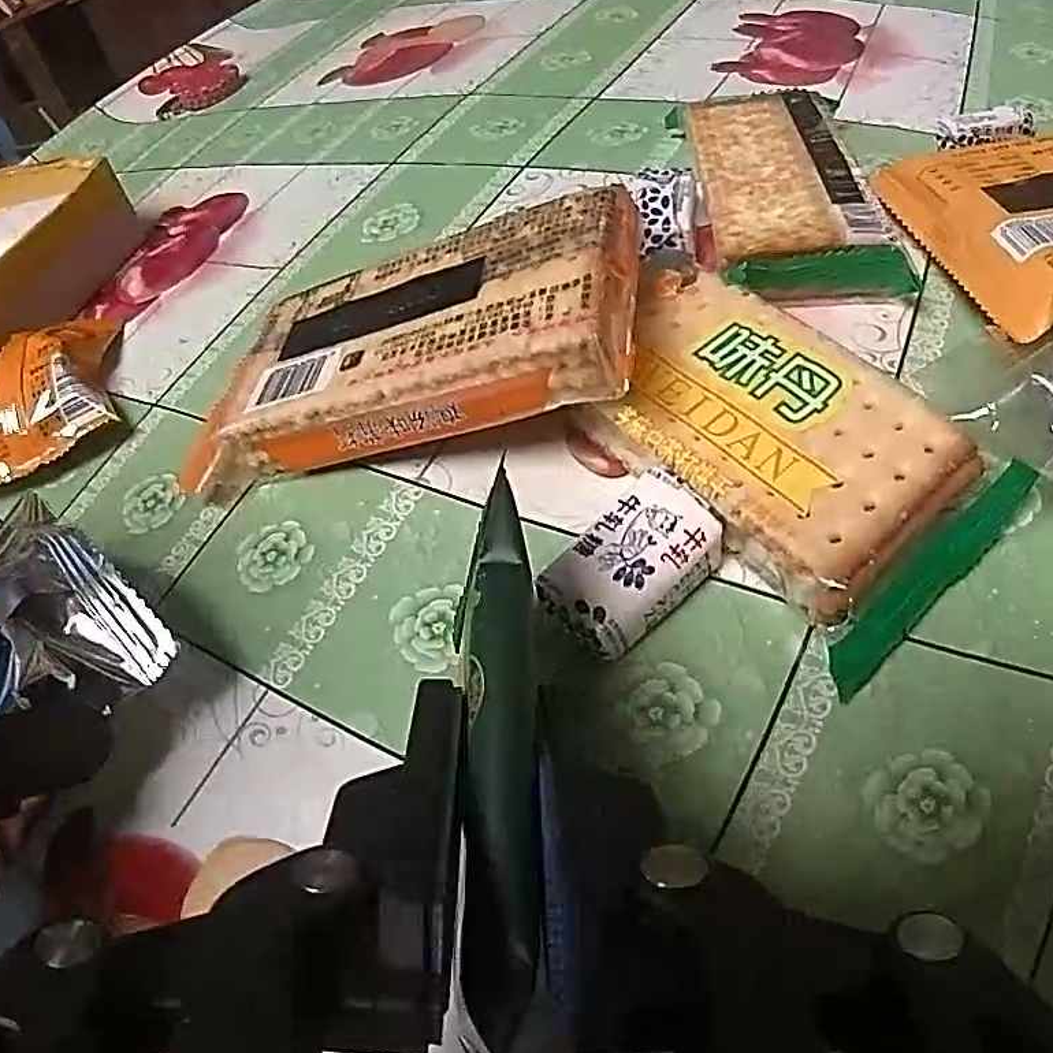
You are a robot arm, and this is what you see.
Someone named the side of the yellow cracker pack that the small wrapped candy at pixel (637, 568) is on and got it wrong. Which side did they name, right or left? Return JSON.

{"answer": "right"}

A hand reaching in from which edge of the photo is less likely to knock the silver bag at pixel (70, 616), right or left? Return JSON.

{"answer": "right"}

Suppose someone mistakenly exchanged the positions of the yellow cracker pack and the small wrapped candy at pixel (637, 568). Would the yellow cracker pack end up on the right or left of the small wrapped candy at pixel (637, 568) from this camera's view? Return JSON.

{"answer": "left"}

